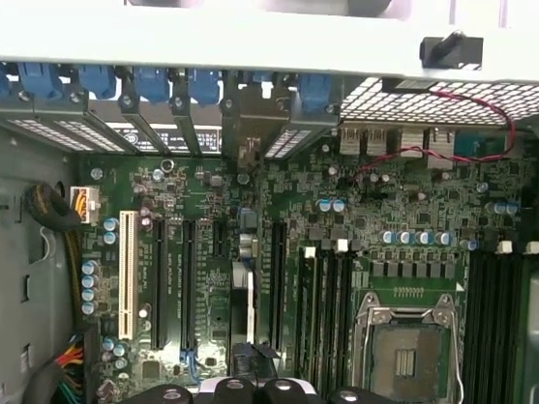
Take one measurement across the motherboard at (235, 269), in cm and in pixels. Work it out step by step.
Real span ≈ 29.6 cm
Edges: (83, 262), (504, 282)
Apparent span = √((504 − 83)² + (282 − 262)²) = 421 px
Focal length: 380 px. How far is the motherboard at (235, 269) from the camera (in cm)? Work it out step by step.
Depth = focal length × real span ÷ apparent span = 380 × 29.6 ÷ 421 = 26.7 cm
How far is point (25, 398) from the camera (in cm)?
20.0
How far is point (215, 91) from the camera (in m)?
0.143
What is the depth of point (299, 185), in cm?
26.5
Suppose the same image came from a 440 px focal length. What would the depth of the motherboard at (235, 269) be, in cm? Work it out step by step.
Depth = focal length × real span ÷ apparent span = 440 × 29.6 ÷ 421 = 30.9 cm
